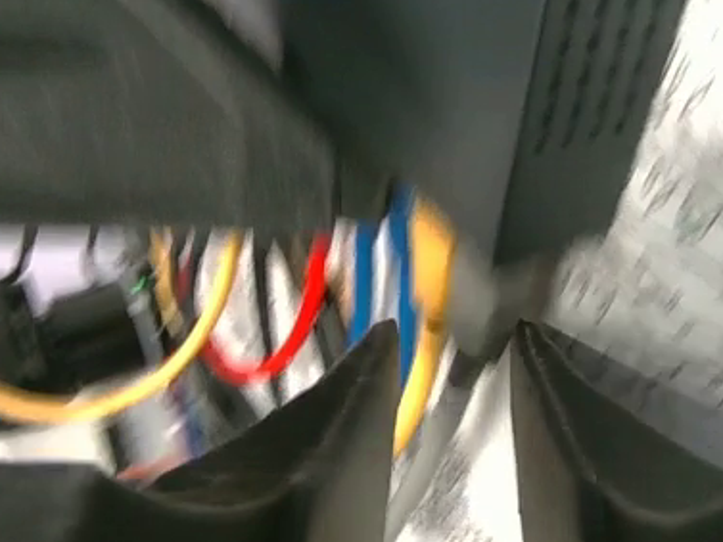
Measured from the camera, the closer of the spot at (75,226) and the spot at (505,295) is the spot at (75,226).
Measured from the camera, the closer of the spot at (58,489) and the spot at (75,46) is the spot at (58,489).
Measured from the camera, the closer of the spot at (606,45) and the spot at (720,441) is the spot at (606,45).
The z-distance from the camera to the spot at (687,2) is 9.4 cm.
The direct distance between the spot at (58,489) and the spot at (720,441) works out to 10.3 cm.
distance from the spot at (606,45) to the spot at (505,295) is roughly 5.8 cm
